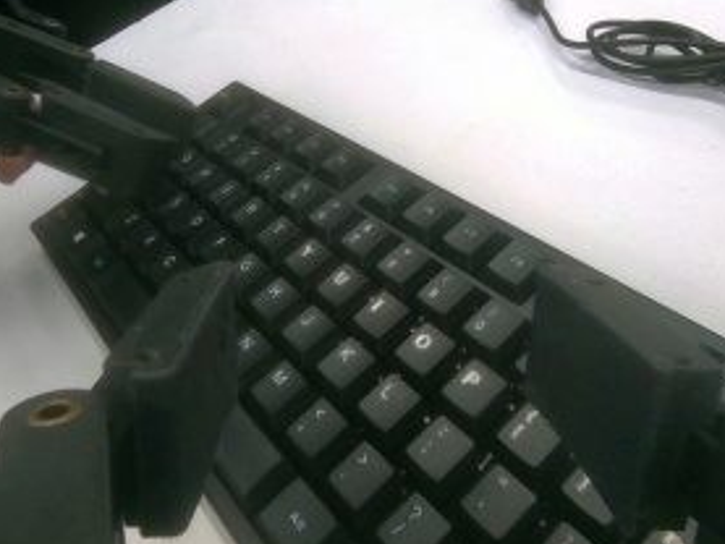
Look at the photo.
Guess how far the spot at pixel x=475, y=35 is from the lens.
Estimated at 12.4 in.
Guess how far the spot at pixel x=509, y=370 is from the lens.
Estimated at 6.3 in.
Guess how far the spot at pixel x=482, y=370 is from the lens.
Estimated at 6.3 in.
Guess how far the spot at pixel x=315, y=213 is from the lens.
Estimated at 8.4 in.
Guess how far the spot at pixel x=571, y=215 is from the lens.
Estimated at 8.6 in.
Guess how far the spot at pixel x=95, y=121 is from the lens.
Estimated at 6.6 in.
